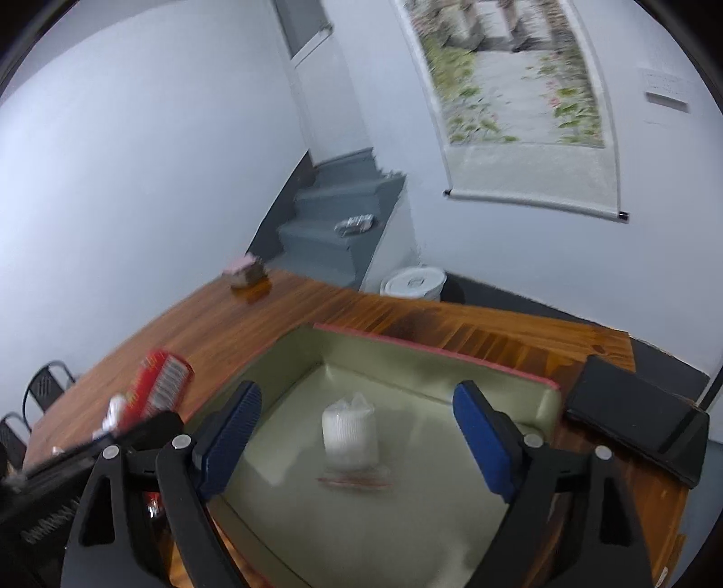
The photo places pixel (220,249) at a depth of 1.70m.
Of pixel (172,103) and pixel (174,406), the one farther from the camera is pixel (172,103).
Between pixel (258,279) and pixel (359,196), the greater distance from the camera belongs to pixel (359,196).
